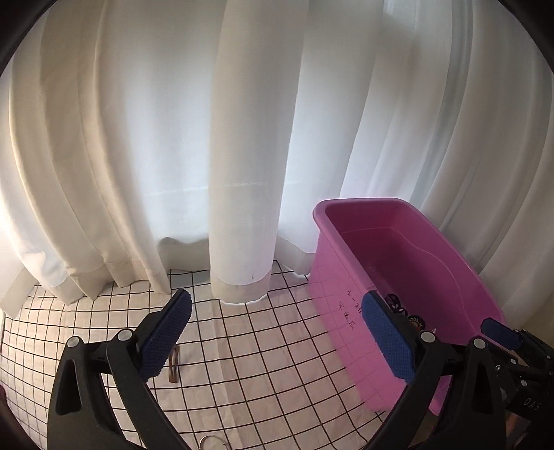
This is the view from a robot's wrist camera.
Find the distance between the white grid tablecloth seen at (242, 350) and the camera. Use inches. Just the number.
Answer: 12.4
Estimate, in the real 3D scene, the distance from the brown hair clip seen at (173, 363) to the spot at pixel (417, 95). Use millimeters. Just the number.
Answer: 628
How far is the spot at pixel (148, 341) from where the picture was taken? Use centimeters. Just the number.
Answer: 6.4
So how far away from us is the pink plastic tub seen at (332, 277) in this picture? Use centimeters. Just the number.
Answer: 31.4
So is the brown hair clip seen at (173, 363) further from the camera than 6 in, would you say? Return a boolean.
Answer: true
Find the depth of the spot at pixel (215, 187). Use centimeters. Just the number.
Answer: 23.9
